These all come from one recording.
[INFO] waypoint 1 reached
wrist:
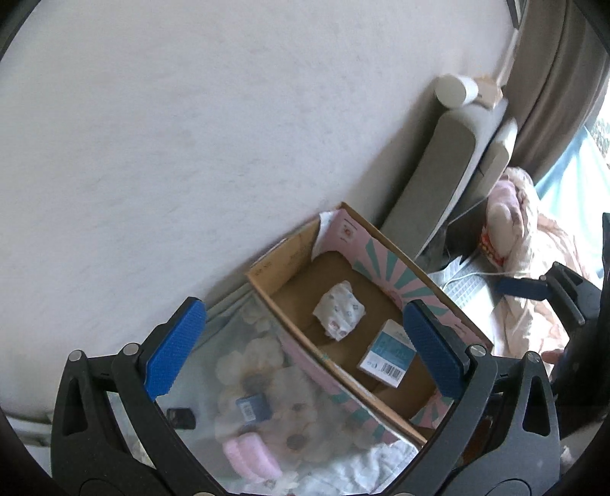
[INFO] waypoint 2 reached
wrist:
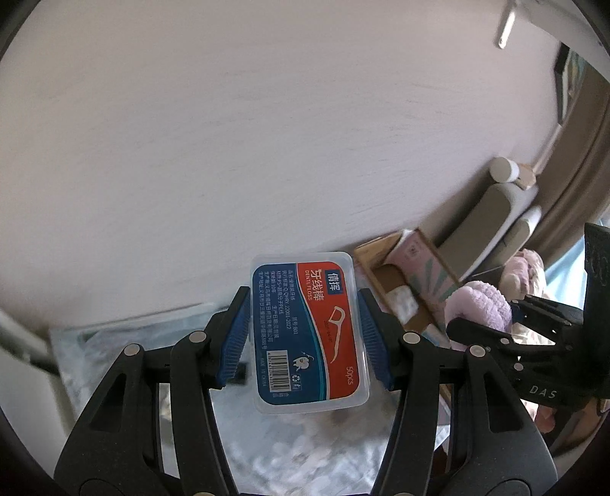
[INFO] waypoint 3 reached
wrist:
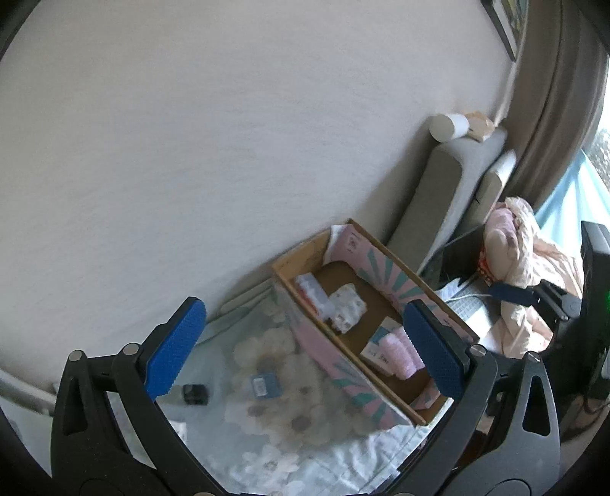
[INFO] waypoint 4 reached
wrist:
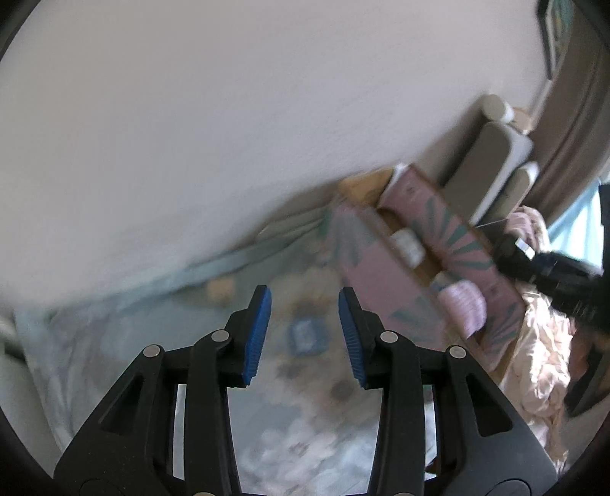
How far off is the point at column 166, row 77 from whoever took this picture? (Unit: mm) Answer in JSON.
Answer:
{"answer_mm": 111}
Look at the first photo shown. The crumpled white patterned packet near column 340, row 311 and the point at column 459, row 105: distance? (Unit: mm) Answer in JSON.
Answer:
{"answer_mm": 443}
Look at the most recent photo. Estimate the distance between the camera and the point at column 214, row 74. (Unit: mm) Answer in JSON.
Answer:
{"answer_mm": 127}
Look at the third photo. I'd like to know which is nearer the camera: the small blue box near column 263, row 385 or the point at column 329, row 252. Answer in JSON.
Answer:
{"answer": "small blue box near column 263, row 385"}
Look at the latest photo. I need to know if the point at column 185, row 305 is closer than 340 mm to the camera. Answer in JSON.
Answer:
{"answer": true}
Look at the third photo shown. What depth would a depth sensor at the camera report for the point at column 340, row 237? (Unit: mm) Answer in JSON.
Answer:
{"answer_mm": 447}
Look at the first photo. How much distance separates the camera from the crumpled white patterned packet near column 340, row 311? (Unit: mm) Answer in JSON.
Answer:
{"answer_mm": 342}
